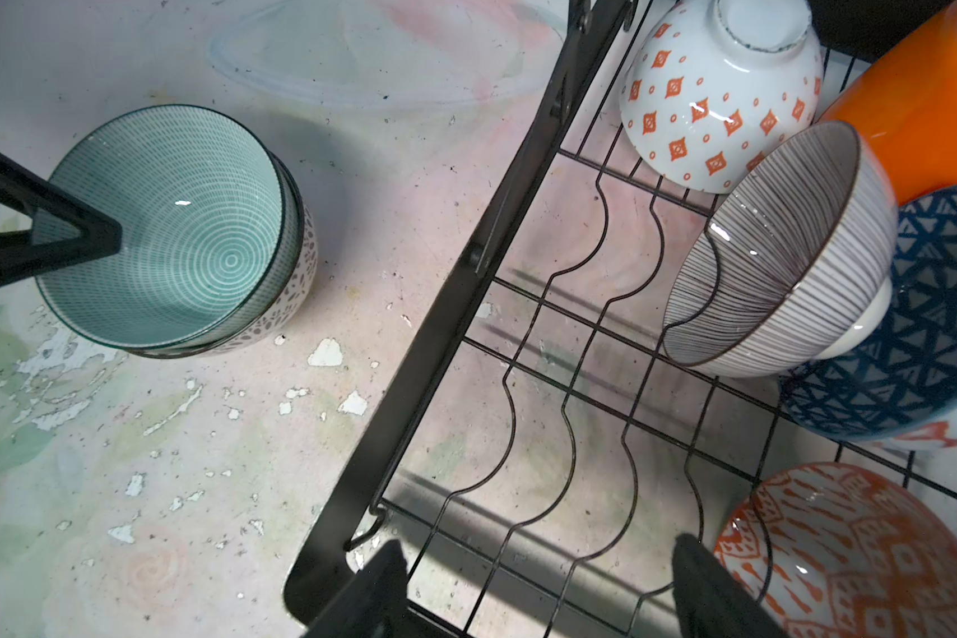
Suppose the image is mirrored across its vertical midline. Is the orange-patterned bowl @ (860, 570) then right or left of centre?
Left.

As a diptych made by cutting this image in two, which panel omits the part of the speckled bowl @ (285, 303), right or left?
Right.

